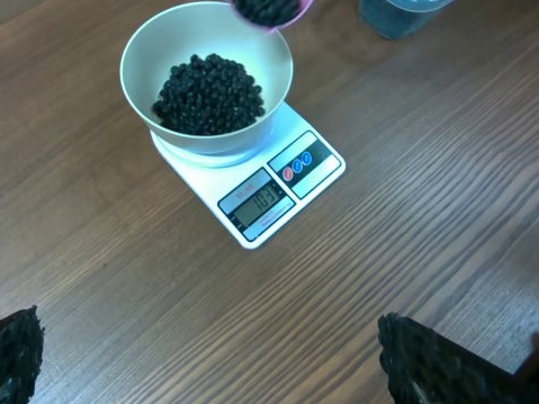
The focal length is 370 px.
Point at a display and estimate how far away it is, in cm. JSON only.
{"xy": [264, 199], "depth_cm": 39.1}
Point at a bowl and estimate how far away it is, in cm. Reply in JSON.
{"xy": [199, 27], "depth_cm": 39.9}
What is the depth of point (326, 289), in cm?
37.6
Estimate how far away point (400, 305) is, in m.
0.37
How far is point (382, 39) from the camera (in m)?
0.49
